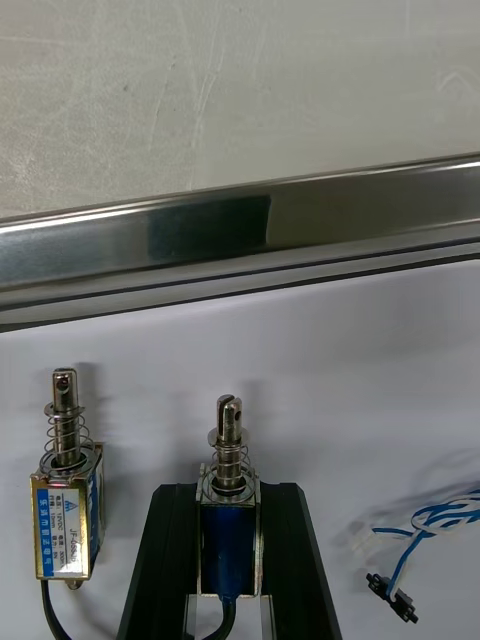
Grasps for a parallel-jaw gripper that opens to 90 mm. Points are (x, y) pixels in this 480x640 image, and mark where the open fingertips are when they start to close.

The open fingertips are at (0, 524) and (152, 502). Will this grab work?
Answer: Yes

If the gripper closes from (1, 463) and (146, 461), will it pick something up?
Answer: Yes

